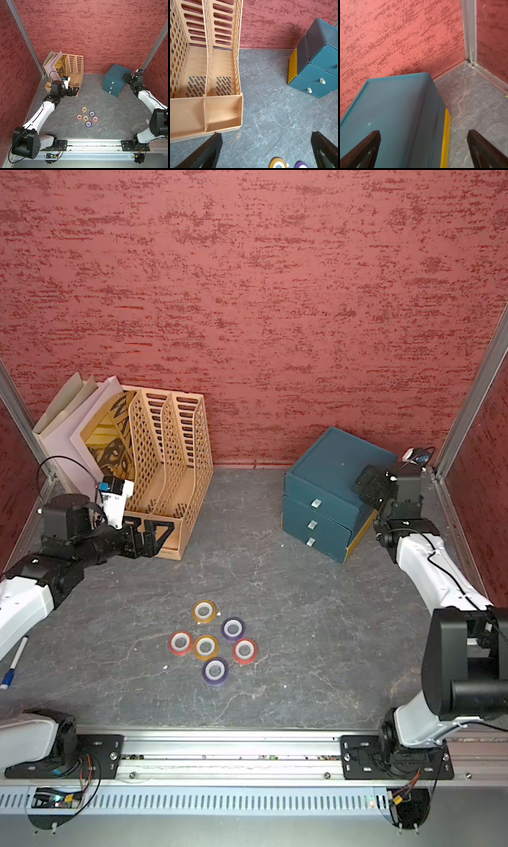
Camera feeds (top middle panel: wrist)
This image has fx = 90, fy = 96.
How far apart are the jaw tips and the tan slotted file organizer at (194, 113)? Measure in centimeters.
23.1 cm.
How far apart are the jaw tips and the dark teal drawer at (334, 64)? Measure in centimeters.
34.0 cm.
